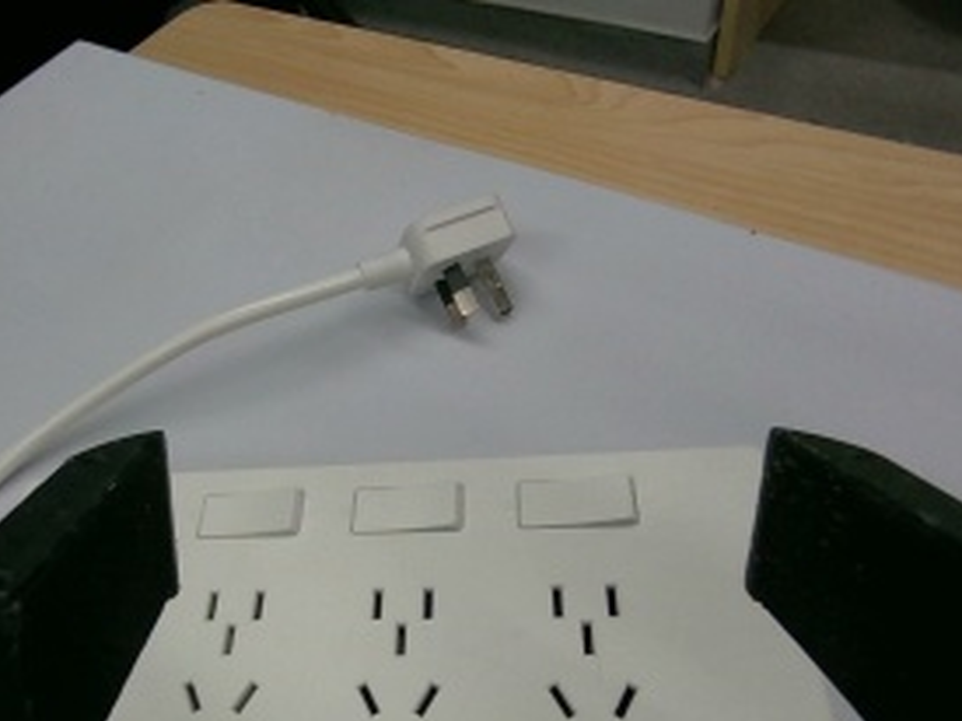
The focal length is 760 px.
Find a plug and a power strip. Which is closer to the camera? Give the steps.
Plug: pixel (453, 243), depth ≈ 24.9 cm
Power strip: pixel (463, 638), depth ≈ 18.1 cm
Compare the depths: 18.1 < 24.9
Closer to the camera: power strip
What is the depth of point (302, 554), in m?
0.201
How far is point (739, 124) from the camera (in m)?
0.339
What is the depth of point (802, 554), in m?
0.090
